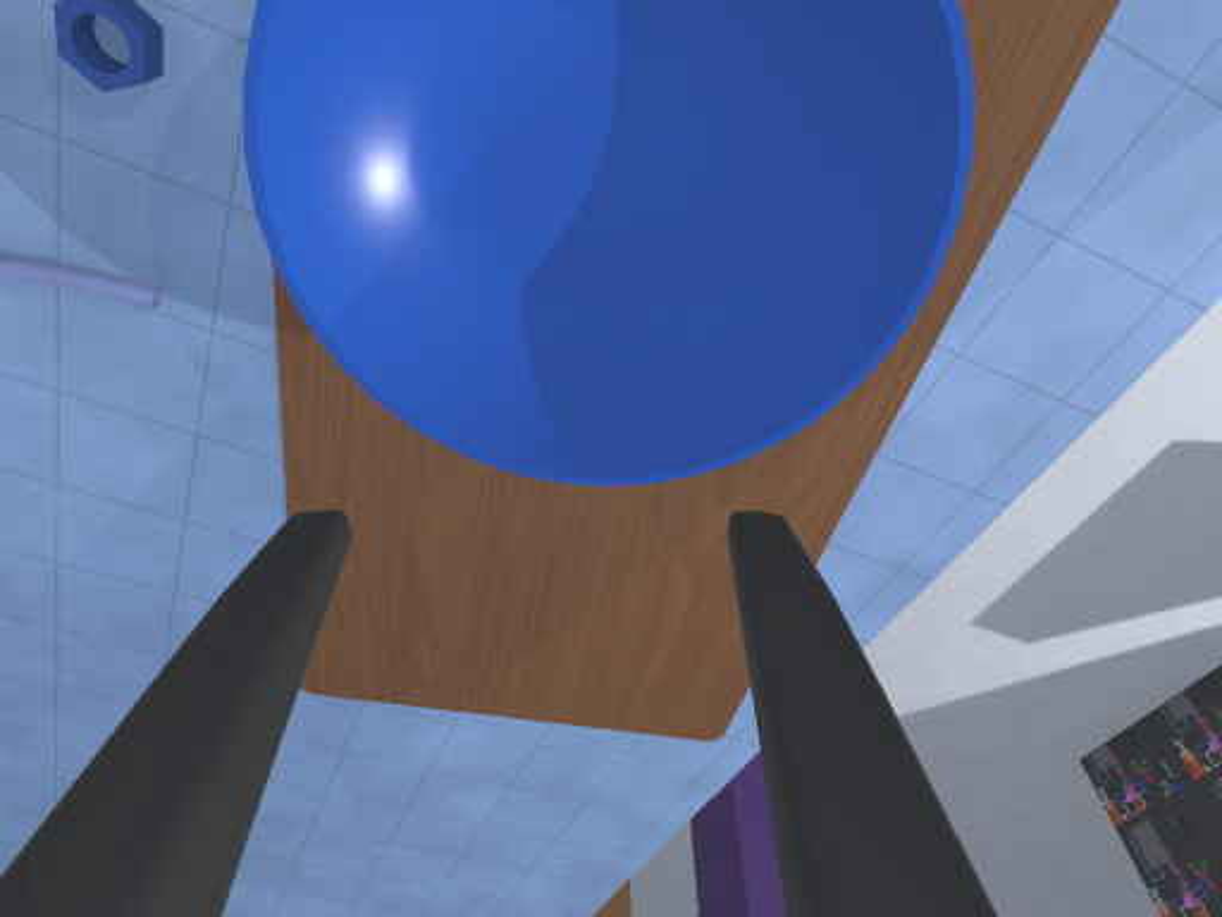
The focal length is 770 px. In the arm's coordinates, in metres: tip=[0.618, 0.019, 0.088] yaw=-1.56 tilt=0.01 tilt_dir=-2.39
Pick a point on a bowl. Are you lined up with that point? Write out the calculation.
Bowl: pixel (609, 211)
Spot straight below the gripper: (572, 200)
Offset right in the image ≈ 0.011 m
Offset up in the image ≈ -0.003 m
Image right, in the arm's axes = (cos(yaw), sin(yaw)) = (cos(-1.56), sin(-1.56)) = (0.011, -1.000)
Image up, in the arm's axes = (-sin(yaw), cos(yaw)) = (1.000, 0.011)
Move = offset right * image right + offset up * image up = 0.011 * (0.011, -1.000) + (-0.003) * (1.000, 0.011) = (-0.003, -0.011) m
Goal = tip + move = (0.618, 0.019) + (-0.003, -0.011) = (0.615, 0.008) m
Distance to move = sqrt((-0.003)^2 + (-0.011)^2) = 0.011 m
Lined up (within 0.02 m)? 0.011 < 0.02, so yes
